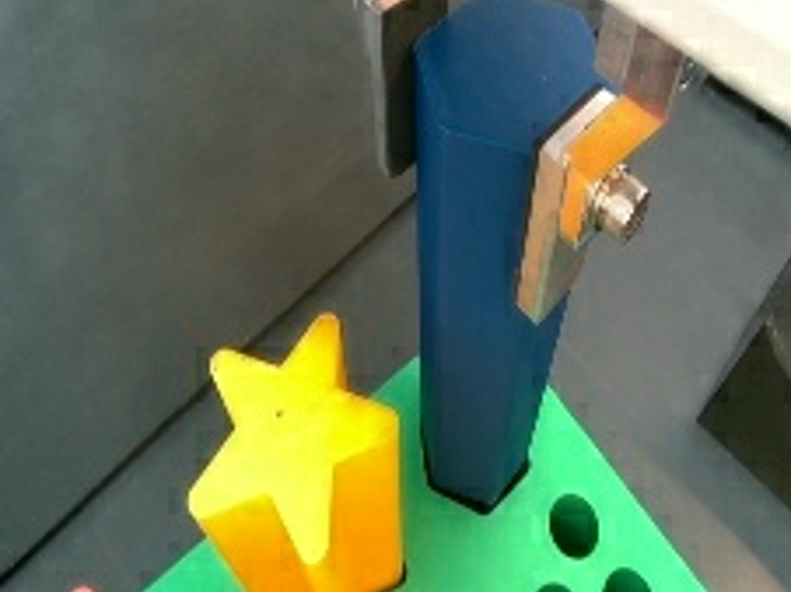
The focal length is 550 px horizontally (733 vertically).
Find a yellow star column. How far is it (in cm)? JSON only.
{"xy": [313, 513], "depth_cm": 13.4}
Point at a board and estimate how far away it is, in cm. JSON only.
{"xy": [614, 520], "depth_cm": 24.1}
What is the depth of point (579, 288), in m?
0.360
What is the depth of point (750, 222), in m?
0.395
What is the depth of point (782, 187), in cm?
41.3
